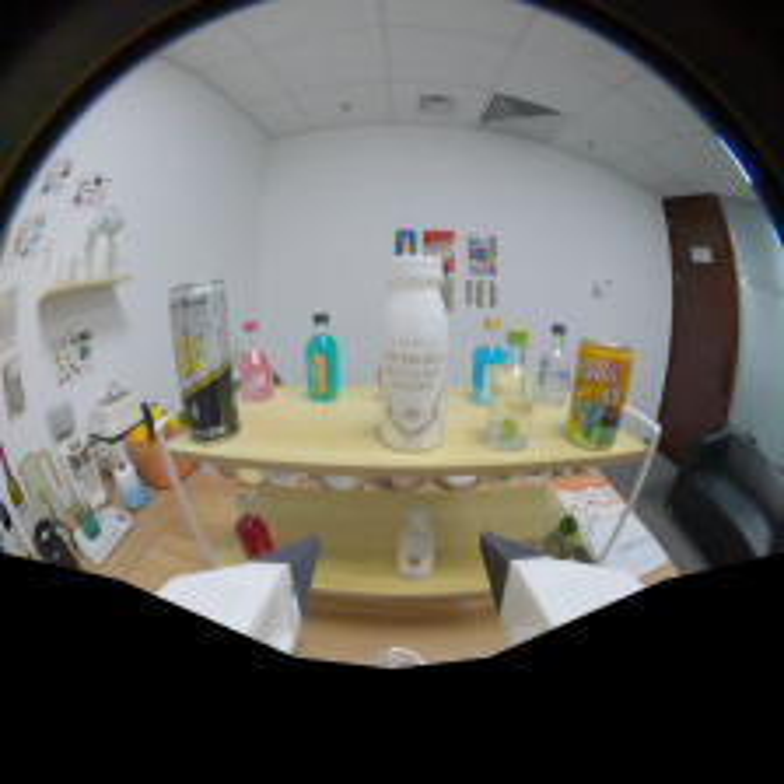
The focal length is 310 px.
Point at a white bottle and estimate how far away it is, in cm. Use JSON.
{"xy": [414, 344], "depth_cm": 21.4}
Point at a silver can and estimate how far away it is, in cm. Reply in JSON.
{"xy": [197, 313], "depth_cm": 20.5}
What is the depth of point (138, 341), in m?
0.848
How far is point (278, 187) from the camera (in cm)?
170.5
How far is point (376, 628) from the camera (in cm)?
36.2
